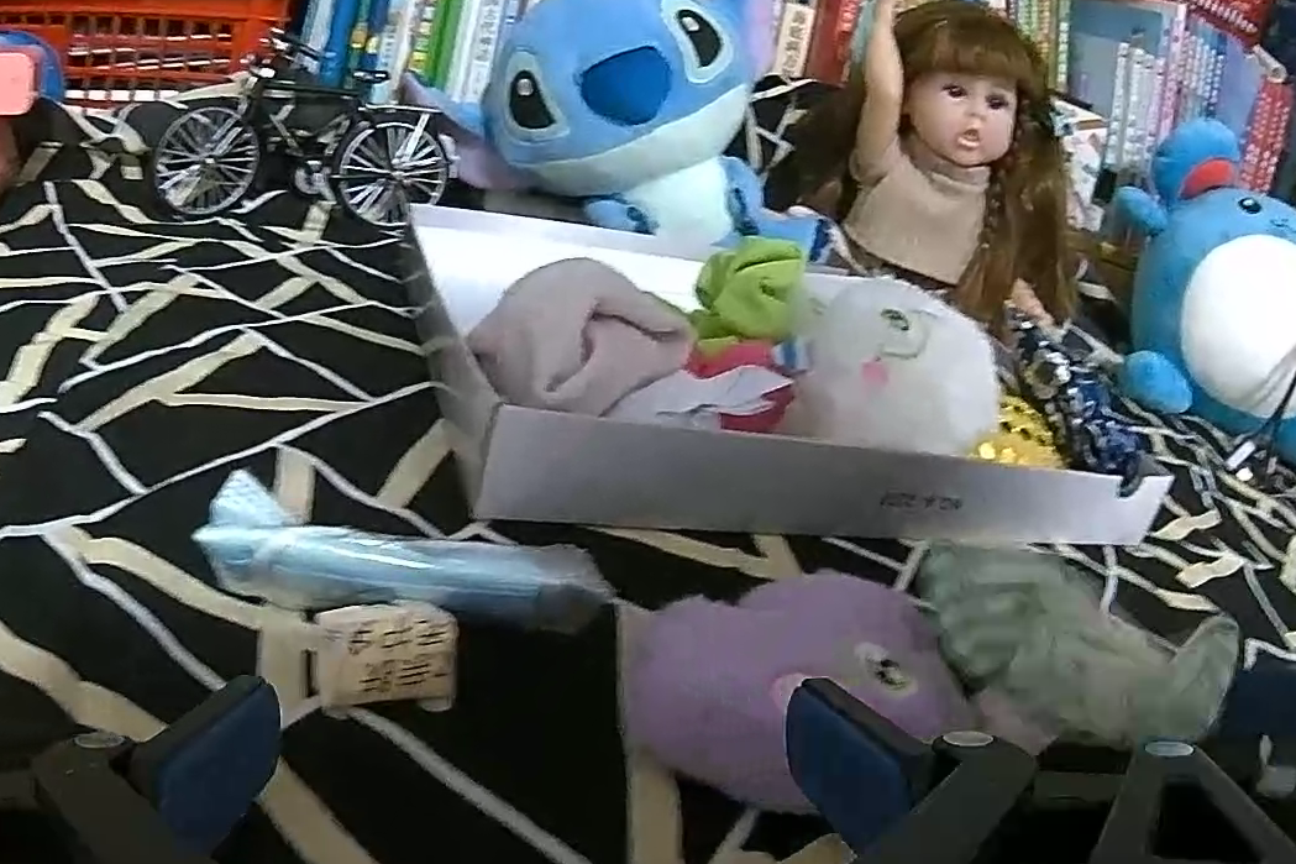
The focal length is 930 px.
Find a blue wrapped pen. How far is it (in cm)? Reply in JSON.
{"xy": [398, 558], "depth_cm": 19.3}
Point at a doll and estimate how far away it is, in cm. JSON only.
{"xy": [954, 169], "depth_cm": 51.7}
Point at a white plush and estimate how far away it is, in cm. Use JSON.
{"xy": [898, 361], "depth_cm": 29.8}
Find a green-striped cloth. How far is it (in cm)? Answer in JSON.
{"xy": [1051, 644], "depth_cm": 17.7}
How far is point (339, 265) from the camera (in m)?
0.447
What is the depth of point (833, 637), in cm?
18.9
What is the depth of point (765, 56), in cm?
51.0
